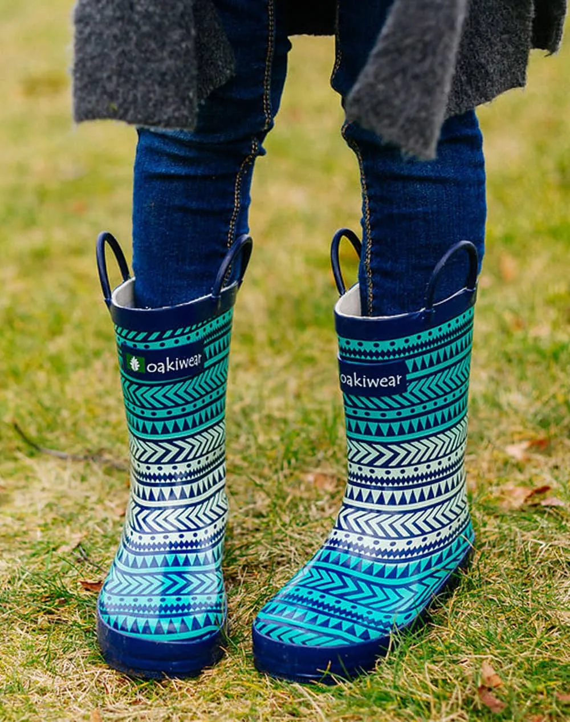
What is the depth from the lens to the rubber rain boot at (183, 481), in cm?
130.9
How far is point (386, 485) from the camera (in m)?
1.297
